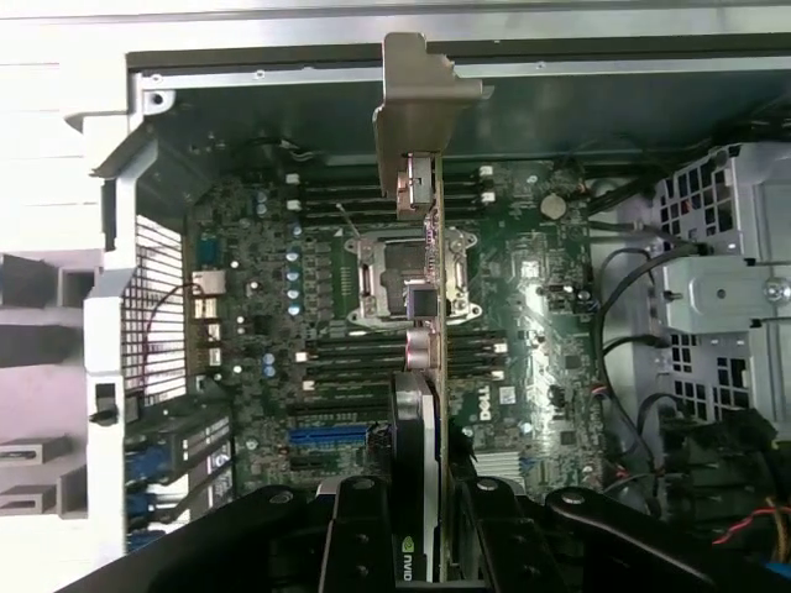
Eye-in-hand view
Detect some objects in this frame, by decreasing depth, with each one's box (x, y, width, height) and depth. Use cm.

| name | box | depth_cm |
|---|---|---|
| black cable | [588, 221, 102, 25] | 40.1 |
| black cable | [603, 334, 67, 22] | 39.0 |
| black cable | [556, 132, 119, 43] | 37.7 |
| green motherboard | [188, 162, 415, 336] | 36.5 |
| black cable | [637, 393, 42, 41] | 36.0 |
| black cable | [231, 136, 85, 27] | 35.6 |
| black cable | [593, 243, 107, 229] | 31.9 |

